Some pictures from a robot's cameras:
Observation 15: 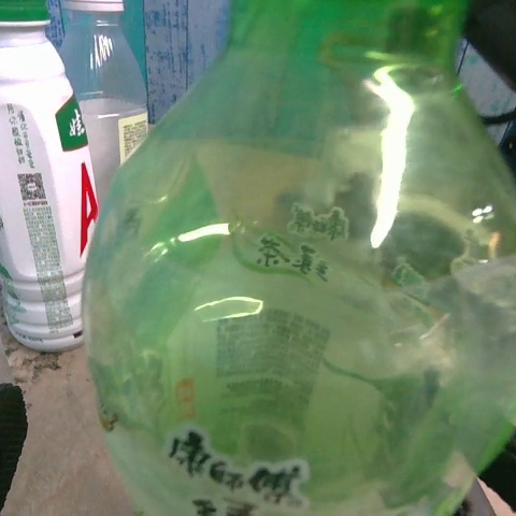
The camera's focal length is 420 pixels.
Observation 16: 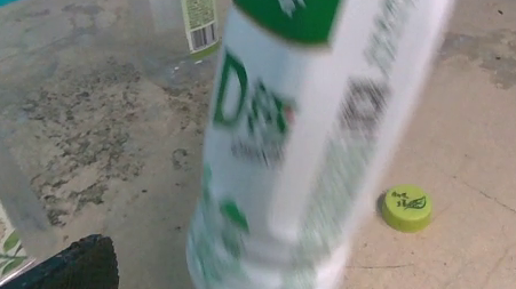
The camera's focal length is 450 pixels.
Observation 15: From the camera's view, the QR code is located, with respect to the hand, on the left.
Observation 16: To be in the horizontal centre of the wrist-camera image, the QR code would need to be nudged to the left.
